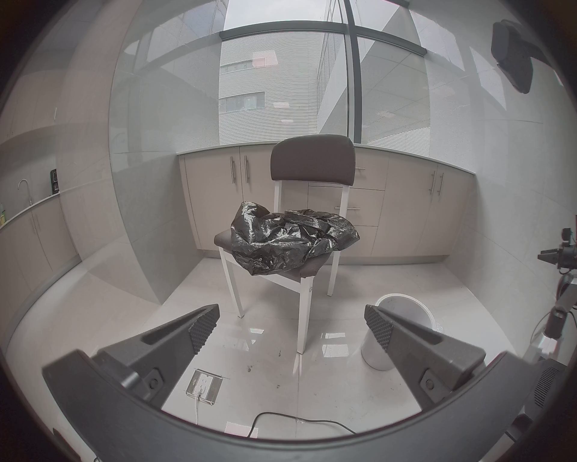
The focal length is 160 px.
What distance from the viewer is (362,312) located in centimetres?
71.1

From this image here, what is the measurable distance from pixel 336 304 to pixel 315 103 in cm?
145.5

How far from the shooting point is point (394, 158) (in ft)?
2.355

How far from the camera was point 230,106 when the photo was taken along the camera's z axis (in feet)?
3.572

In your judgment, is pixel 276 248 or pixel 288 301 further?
pixel 288 301

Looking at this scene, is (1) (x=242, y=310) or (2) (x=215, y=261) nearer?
(1) (x=242, y=310)

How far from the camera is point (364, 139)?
110.4 centimetres

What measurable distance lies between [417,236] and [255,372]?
1.213 m

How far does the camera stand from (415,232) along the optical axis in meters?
0.880

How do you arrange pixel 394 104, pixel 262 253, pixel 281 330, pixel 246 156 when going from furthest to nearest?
pixel 394 104 → pixel 246 156 → pixel 281 330 → pixel 262 253

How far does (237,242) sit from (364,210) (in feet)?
2.499

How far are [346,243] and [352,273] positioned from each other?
67.0 centimetres

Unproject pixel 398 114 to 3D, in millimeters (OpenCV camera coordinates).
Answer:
(949, -1015, 973)

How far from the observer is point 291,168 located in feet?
2.203

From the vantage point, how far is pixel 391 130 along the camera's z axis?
1.044 metres

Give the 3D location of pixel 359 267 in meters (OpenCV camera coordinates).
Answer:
(0.517, 0.264, 1.071)

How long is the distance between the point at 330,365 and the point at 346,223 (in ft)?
1.831

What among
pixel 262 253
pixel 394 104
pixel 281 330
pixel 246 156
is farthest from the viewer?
pixel 394 104

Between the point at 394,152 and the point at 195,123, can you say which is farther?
the point at 195,123

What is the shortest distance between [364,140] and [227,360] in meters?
1.671

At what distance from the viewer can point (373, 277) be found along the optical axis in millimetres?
958

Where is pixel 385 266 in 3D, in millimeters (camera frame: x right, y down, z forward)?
(742, 266, 1064)

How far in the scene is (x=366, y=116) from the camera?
1.022 metres
